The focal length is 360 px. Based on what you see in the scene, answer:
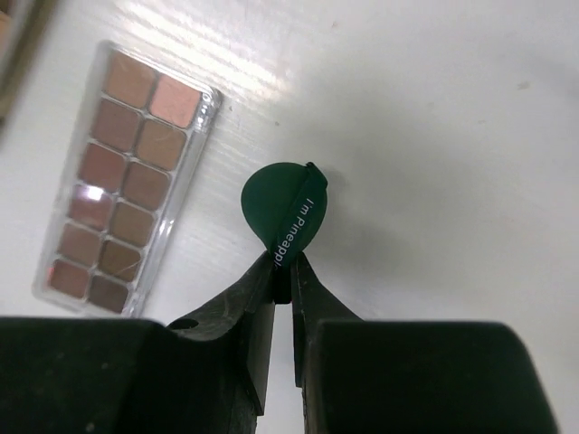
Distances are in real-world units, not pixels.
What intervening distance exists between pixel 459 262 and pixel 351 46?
0.117m

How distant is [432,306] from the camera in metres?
0.187

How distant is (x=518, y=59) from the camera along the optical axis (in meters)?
0.154

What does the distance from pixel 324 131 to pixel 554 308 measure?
0.507 feet

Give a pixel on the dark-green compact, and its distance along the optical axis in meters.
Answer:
[285, 212], 0.130 meters

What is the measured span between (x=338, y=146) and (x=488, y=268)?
100mm

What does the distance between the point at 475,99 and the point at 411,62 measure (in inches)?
1.34

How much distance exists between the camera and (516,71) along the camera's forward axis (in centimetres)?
15.6

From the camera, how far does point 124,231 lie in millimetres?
173

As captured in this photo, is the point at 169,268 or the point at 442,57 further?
the point at 169,268

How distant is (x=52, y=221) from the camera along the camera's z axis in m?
0.175

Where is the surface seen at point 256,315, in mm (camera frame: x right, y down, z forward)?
(-11, 28, 98)

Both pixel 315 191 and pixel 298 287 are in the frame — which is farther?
pixel 315 191

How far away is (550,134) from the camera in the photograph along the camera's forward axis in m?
0.163

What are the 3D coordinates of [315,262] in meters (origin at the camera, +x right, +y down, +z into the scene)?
(0.009, 0.024, 0.180)

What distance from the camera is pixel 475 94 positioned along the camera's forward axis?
158mm

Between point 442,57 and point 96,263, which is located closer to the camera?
point 442,57

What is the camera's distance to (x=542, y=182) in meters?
0.169
